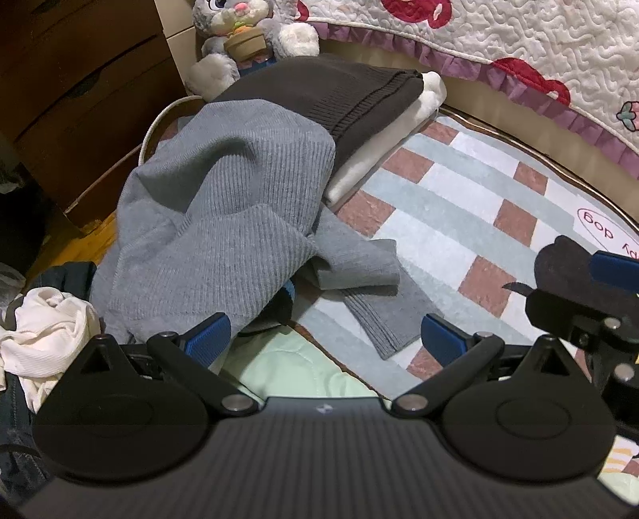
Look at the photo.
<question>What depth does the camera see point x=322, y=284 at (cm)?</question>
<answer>Roughly 34.7 cm.</answer>
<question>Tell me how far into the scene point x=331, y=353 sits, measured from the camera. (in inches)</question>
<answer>I'd estimate 13.1 in.</answer>
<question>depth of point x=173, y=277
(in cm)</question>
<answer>Depth: 25.7 cm.</answer>
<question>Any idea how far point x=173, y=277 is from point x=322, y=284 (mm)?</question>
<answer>roughly 167 mm</answer>
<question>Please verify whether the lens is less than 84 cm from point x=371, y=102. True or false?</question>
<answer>true</answer>
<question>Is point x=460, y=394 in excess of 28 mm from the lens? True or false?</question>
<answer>true</answer>
